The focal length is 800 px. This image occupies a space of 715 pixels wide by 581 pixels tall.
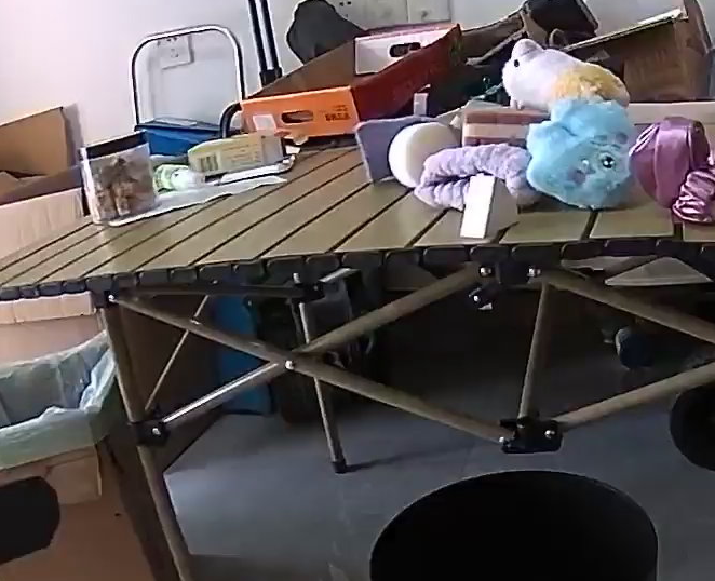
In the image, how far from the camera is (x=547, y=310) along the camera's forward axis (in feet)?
2.473

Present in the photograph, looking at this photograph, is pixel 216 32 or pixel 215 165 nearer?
pixel 215 165

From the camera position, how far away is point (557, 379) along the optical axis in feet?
4.649

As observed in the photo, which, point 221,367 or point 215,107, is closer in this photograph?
point 221,367

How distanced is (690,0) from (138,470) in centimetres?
104.8

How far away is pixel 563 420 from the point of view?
633 mm

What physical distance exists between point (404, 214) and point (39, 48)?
5.312ft

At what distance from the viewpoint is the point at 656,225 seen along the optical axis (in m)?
0.501

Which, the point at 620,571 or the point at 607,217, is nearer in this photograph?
the point at 607,217

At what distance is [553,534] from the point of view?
0.654 metres

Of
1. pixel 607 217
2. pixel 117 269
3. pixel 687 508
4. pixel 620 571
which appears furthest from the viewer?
pixel 687 508

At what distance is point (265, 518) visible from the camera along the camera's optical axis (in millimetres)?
1161

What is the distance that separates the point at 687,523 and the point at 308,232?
651 mm

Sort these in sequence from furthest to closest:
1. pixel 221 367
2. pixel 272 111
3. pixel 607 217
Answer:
pixel 221 367 → pixel 272 111 → pixel 607 217

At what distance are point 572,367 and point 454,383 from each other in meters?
0.223

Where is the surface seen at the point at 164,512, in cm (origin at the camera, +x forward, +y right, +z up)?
(83.1, -21.5, -23.0)

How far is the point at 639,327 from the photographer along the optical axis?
1444mm

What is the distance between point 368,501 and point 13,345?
70.6 cm

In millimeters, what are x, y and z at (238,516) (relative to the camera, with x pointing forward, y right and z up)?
(1186, -190, -336)

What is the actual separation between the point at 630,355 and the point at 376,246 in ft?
3.196

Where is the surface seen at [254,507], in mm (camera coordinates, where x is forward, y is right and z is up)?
(1202, -166, -325)

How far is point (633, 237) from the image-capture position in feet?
1.568

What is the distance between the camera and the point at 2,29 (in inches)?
75.17
